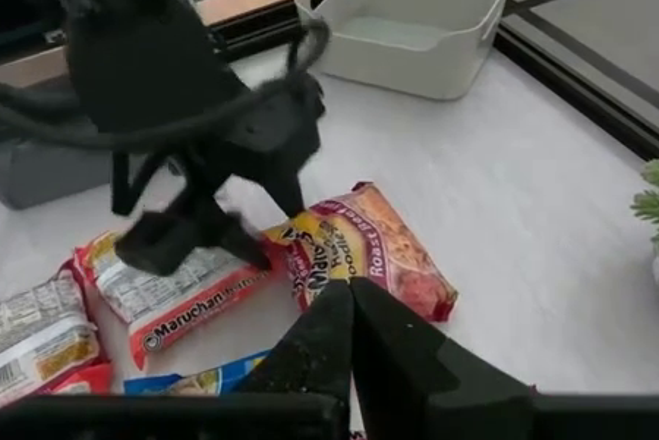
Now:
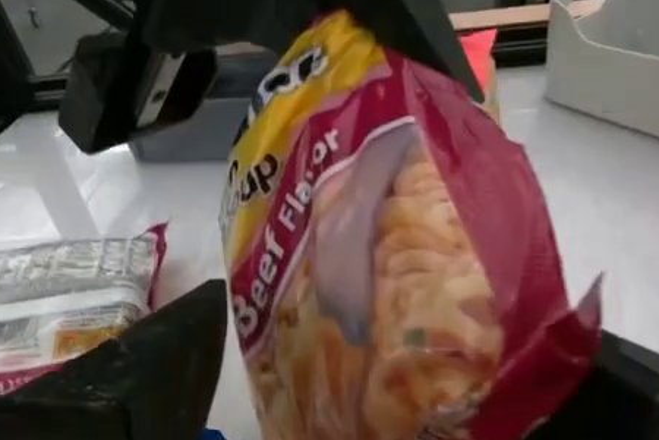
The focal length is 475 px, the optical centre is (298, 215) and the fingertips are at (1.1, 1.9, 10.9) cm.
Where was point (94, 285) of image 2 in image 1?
[46, 323]
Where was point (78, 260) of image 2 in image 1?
[22, 311]
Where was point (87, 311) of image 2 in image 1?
[51, 342]
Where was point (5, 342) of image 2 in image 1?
[1, 385]
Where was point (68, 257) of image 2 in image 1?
[12, 312]
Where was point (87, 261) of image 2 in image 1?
[29, 309]
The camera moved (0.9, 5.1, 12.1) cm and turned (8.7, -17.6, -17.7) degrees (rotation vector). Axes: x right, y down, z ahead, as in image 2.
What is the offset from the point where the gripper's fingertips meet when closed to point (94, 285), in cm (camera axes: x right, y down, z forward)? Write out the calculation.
Same point in image 1: (46, 323)
Lens distortion: small
Corrected for the turn = (46, 323) rotated by (-8.7, 17.6, 17.7) degrees = (176, 329)
Disparity in x = 176 - 94 = 82 px
Pixels from centre = 176 - 298 = -122 px
Depth = (focal length × move right - pixels from centre × move ahead) / disparity = (475 × 0.9 - (-122) × 12.1) / 82 = (427.5 - (-1476.2)) / 82 = 1903.7 / 82 = 23.2 cm
Right of the camera = (x - centre x) × depth / focal length = (94 - 298) × 23.2 / 475 = -10.0 cm
Down from the camera = (y - centre y) × depth / focal length = (285 - 215) × 23.2 / 475 = 3.4 cm
Offset = (right, down, depth) - fingertips = (-10.0, 3.4, 23.2) - (1.1, 1.9, 10.9) = (-11.1, 1.5, 12.3) cm
Between the fingers? no
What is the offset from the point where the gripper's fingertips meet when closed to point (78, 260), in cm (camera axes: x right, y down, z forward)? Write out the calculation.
Same point in image 1: (22, 311)
Lens distortion: small
Corrected for the turn = (22, 311) rotated by (-8.7, 17.6, 17.7) degrees = (161, 311)
Disparity in x = 161 - 78 = 83 px
Pixels from centre = 161 - 298 = -137 px
Depth = (focal length × move right - pixels from centre × move ahead) / disparity = (475 × 0.9 - (-137) × 12.1) / 83 = (427.5 - (-1657.7)) / 83 = 2085.2 / 83 = 25.1 cm
Right of the camera = (x - centre x) × depth / focal length = (78 - 298) × 25.1 / 475 = -11.6 cm
Down from the camera = (y - centre y) × depth / focal length = (260 - 215) × 25.1 / 475 = 2.4 cm
Offset = (right, down, depth) - fingertips = (-11.6, 2.4, 25.1) - (1.1, 1.9, 10.9) = (-12.7, 0.5, 14.2) cm
Between the fingers? no
